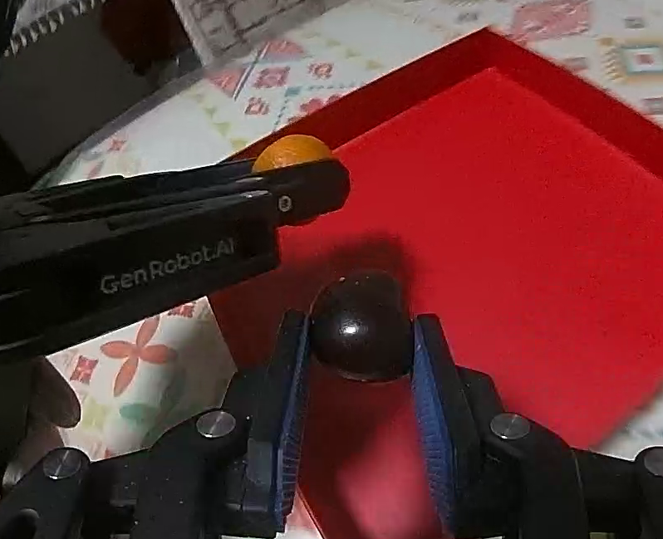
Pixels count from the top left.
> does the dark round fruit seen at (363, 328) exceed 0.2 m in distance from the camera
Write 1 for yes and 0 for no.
0
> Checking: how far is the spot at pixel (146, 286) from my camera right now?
0.100 m
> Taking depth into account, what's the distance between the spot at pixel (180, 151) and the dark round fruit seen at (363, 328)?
0.290 m
